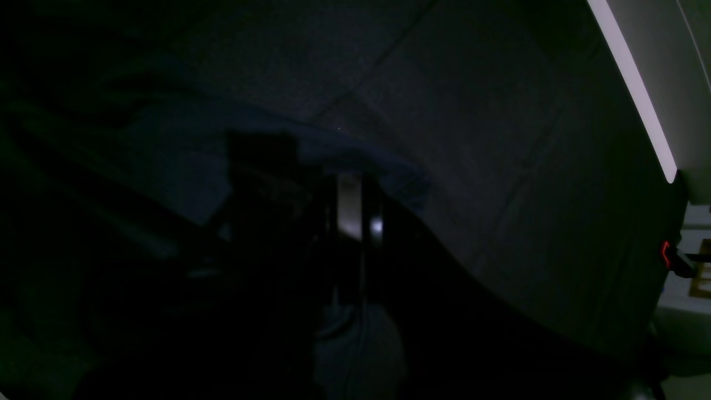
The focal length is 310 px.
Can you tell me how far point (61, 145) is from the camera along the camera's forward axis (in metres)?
0.166

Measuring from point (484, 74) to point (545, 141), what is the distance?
133 millimetres

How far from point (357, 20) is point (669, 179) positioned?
0.659 meters

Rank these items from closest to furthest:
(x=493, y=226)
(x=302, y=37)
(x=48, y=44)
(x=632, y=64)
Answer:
(x=48, y=44), (x=302, y=37), (x=493, y=226), (x=632, y=64)

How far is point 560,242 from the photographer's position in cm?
40.1

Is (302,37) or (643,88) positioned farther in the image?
(643,88)

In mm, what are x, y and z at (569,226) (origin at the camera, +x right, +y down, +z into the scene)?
(288, 35, 411)

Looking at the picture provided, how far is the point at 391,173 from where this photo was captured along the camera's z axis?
0.906 ft

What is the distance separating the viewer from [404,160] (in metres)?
0.283

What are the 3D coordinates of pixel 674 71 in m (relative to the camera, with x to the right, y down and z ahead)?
(0.496, -0.202, 0.466)

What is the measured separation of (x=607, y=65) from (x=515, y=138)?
26.1 centimetres

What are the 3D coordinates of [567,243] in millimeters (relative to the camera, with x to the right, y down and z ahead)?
(285, 57, 409)

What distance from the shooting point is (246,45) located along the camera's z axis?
0.706ft

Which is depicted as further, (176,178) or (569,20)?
(569,20)

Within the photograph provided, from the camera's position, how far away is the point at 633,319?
48.1 cm

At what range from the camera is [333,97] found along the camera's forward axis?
0.814ft

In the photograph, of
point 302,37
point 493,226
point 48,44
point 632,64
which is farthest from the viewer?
point 632,64

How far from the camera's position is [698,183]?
0.564m

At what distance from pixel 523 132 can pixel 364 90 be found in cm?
22.1

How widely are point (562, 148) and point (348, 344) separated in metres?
0.372

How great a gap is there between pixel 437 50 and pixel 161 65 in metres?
0.241

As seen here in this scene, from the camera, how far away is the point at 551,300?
39.0 centimetres

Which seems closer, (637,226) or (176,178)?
(176,178)
